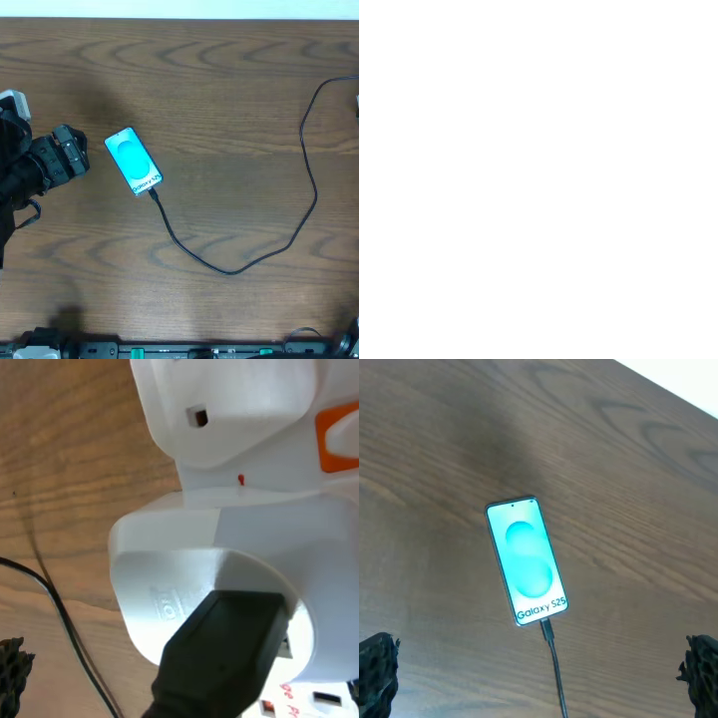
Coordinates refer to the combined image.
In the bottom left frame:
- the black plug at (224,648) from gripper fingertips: 5 cm.
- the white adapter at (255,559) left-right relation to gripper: Right.
